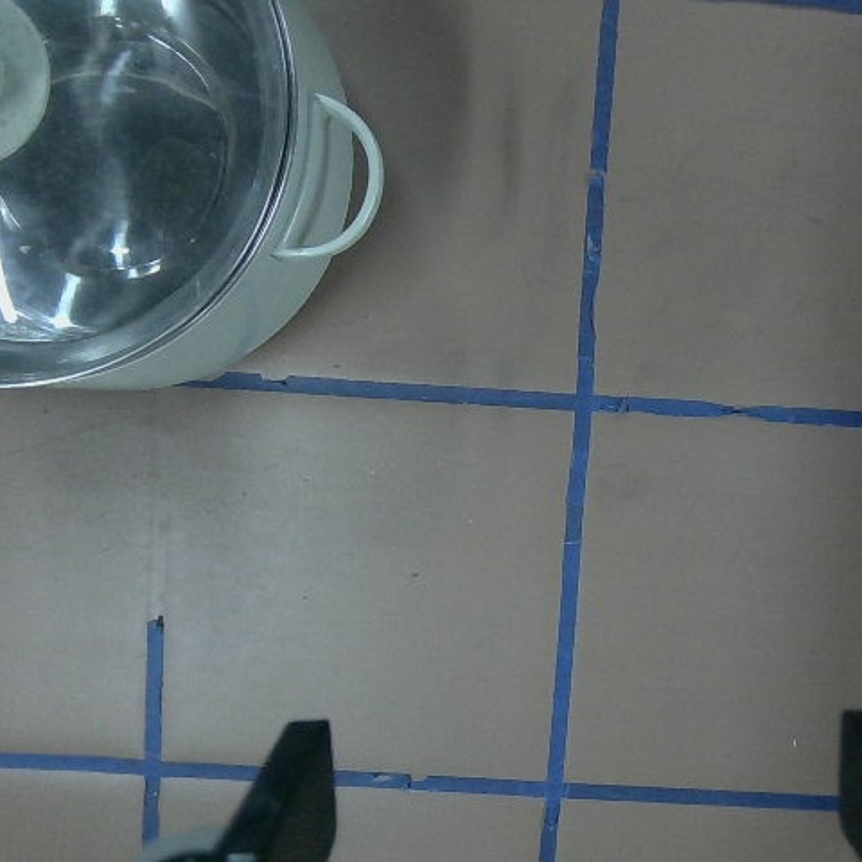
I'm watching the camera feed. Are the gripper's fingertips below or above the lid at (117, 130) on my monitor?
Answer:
Below
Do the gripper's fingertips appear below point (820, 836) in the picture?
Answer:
No
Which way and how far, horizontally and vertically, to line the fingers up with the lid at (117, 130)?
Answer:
0.215 m to the left; 0.185 m up
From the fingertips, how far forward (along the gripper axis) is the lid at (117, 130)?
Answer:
About 0.274 m
